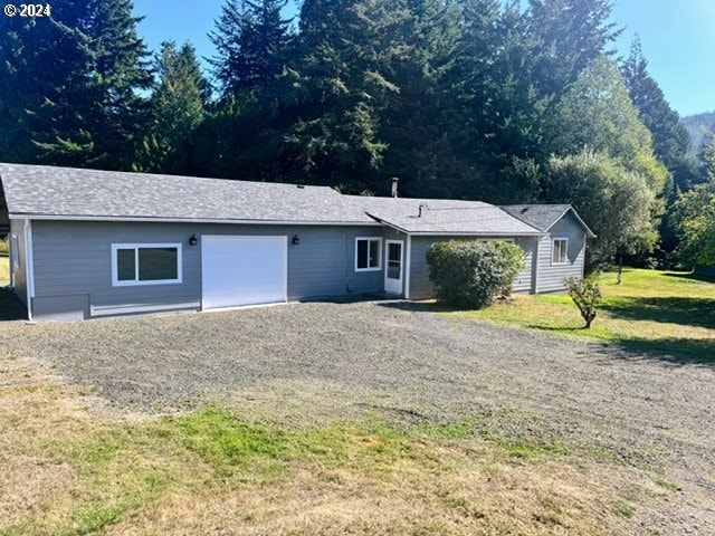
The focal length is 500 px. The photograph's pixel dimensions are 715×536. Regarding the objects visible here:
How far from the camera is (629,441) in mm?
5277

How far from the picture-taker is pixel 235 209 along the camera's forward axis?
14.2 metres

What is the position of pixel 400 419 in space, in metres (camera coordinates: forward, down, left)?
(5.71, 1.72, -0.49)

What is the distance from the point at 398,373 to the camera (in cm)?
779

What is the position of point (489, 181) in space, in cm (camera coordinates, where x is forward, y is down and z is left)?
(2948, -510, -779)

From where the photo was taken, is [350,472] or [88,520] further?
[350,472]

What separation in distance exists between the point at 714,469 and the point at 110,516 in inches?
206

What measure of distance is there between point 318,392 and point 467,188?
25.1 m

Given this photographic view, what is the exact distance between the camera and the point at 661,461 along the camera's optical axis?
4805 millimetres

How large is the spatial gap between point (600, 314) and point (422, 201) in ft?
28.9

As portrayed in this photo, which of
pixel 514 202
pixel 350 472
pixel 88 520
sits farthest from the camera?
pixel 514 202

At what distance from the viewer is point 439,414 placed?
5.90 meters

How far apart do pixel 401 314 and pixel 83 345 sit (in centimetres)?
754

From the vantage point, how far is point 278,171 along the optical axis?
99.7 feet

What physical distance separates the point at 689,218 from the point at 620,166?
1020cm

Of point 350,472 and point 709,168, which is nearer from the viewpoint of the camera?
point 350,472

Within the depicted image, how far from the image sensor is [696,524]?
3.68m

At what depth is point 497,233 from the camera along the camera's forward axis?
18.0 metres

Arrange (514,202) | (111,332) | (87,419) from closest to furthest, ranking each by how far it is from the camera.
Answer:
(87,419) < (111,332) < (514,202)

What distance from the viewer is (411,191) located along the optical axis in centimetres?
3080

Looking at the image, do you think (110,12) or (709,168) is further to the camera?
(110,12)

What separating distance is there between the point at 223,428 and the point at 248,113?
97.4 feet

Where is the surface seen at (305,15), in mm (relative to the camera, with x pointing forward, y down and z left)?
(33812, -17083, 3507)
